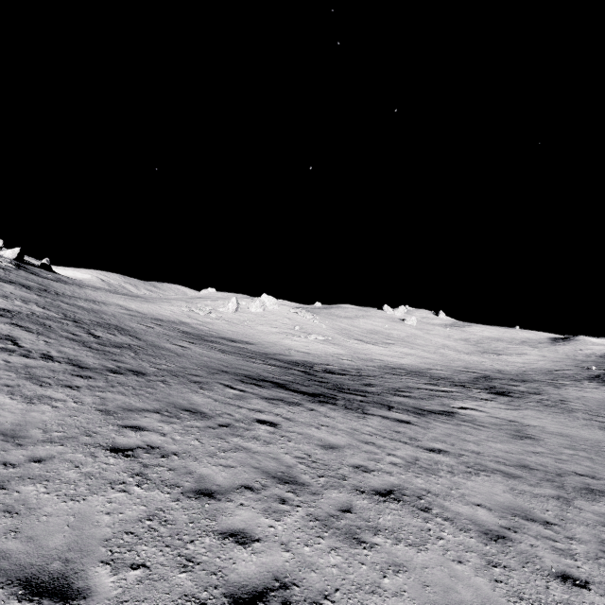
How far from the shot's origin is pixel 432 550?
533cm

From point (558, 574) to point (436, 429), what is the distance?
25.0 ft

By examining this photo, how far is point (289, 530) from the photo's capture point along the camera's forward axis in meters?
5.13

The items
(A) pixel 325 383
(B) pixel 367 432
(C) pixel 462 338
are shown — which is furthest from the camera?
(C) pixel 462 338

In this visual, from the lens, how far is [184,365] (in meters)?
14.5

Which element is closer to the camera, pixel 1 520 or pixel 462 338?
pixel 1 520

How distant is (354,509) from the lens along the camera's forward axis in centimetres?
611

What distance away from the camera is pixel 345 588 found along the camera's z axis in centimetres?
422

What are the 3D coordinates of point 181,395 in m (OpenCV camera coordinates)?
(-4.15, 3.18, 10.34)

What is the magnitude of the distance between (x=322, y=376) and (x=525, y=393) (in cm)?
1979

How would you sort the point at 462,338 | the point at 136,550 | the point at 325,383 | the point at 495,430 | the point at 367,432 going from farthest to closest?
the point at 462,338 → the point at 325,383 → the point at 495,430 → the point at 367,432 → the point at 136,550

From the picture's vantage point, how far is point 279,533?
16.5 feet

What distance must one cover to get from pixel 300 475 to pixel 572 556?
18.2 ft

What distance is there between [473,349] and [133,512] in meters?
71.5

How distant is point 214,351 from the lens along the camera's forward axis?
2119 centimetres

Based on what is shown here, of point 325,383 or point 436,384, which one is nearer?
point 325,383

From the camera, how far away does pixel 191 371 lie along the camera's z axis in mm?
13633

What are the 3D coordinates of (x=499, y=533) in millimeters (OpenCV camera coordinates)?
(4065, 4766, 6238)

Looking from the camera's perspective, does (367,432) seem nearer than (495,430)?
Yes

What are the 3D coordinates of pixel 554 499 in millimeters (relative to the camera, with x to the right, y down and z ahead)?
(6897, 5396, 8281)

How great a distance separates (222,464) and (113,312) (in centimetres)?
2737

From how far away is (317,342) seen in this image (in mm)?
39688

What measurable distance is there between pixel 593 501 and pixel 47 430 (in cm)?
1416
